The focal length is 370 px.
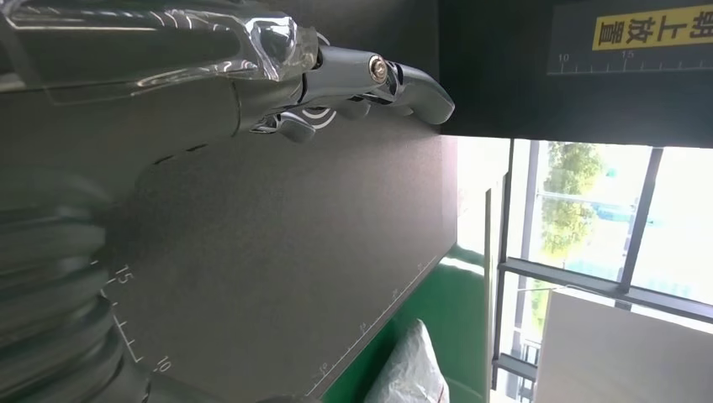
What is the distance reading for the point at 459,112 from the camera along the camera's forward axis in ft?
1.21

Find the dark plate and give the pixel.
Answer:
[277, 253]
